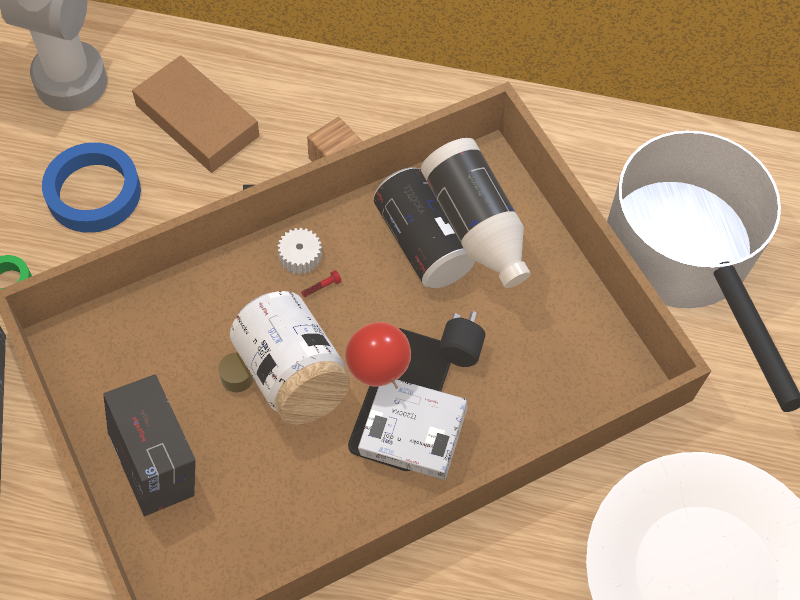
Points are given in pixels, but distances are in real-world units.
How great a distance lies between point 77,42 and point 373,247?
0.406 meters

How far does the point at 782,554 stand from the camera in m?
1.152

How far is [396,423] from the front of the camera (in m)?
1.163

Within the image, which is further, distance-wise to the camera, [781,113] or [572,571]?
[781,113]

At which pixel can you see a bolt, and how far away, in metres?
[323, 283], 1.269 metres

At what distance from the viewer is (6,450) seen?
1.186 metres

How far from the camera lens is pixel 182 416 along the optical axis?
120.5 centimetres

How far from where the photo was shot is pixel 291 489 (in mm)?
1172

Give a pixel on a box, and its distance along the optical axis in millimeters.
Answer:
(196, 113), 1349 millimeters

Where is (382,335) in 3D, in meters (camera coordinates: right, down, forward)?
(-0.017, 0.034, 1.135)

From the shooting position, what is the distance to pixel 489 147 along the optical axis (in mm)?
1373

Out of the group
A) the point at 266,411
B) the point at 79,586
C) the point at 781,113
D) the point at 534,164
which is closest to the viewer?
the point at 79,586

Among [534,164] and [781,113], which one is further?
[781,113]

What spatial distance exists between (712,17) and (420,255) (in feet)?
1.485

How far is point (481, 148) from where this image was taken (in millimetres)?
1372

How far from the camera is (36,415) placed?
120.4 cm

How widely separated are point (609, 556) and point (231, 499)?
1.222ft

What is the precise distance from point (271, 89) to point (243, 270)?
9.83 inches

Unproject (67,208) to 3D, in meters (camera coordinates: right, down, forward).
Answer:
(-0.364, -0.100, 1.292)
